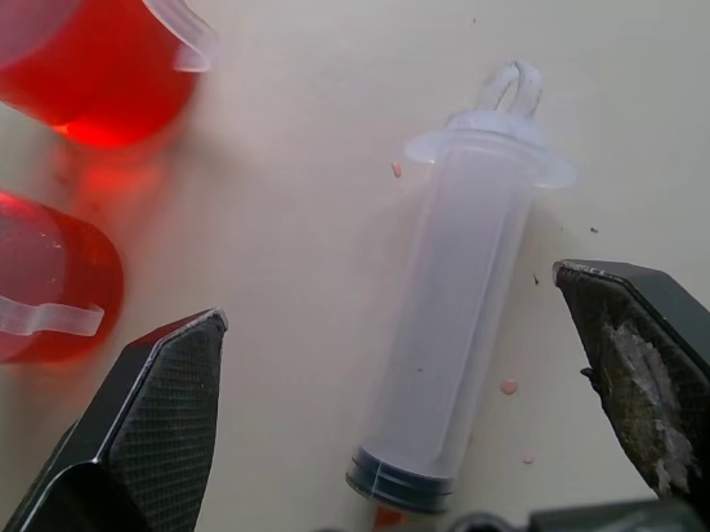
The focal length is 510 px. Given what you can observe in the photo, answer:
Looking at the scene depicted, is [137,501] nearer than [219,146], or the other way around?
[137,501]

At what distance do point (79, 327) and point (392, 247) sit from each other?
127 millimetres

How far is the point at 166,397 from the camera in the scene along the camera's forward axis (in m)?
0.07

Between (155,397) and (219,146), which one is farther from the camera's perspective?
(219,146)

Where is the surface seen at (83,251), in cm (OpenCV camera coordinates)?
(-10.8, -0.6, 19.8)

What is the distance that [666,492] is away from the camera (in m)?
0.07

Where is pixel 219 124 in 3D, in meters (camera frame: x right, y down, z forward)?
(-0.060, -0.063, 0.225)

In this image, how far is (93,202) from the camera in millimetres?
230

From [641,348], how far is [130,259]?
20.3 centimetres

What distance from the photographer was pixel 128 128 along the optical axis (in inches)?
8.89

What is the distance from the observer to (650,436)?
7.1cm

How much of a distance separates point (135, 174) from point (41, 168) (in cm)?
5.2

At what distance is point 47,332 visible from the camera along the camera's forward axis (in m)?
0.19

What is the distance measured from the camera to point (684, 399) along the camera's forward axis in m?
0.06

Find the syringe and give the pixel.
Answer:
(454,329)

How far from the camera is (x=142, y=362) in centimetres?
7.2

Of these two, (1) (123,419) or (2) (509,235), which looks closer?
(1) (123,419)
